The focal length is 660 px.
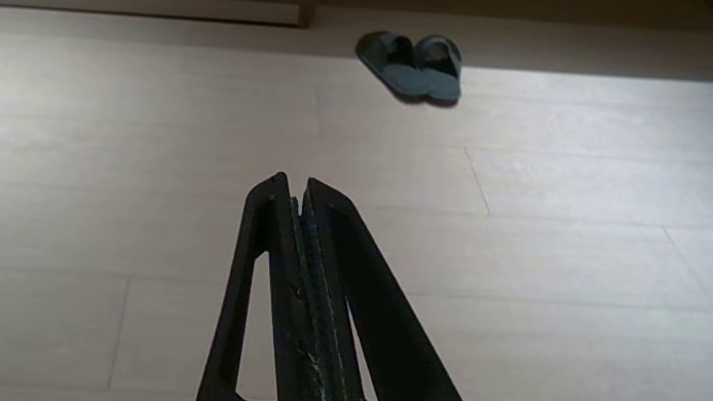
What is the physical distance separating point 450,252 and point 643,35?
1073 mm

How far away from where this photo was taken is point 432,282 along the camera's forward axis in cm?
105.9

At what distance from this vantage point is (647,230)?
49.28 inches

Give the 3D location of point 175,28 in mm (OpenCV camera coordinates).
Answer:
(-429, -409, 1530)

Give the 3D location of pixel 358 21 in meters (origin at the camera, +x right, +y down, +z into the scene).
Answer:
(-0.002, -0.449, 1.693)

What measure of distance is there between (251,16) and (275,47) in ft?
0.438

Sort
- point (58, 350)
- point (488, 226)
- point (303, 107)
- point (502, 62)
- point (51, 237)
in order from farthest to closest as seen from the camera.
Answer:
point (502, 62)
point (303, 107)
point (488, 226)
point (51, 237)
point (58, 350)

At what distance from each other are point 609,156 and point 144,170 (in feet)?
2.990

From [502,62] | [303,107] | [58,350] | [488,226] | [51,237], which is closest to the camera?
[58,350]

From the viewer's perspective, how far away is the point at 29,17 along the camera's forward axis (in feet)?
4.779

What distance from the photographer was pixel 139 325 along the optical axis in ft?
2.909

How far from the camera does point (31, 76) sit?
4.208 ft

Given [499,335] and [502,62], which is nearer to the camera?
[499,335]

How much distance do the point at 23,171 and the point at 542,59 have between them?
1215mm

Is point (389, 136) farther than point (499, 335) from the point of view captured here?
Yes

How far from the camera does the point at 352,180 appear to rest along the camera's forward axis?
119.9cm

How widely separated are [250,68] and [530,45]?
719 mm

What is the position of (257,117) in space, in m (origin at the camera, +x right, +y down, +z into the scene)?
(-0.199, -0.166, 1.310)

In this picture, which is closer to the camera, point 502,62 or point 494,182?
point 494,182

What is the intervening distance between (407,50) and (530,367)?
0.811 meters

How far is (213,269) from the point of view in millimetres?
981

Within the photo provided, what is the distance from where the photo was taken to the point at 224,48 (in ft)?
4.891

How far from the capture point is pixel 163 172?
1.137 m
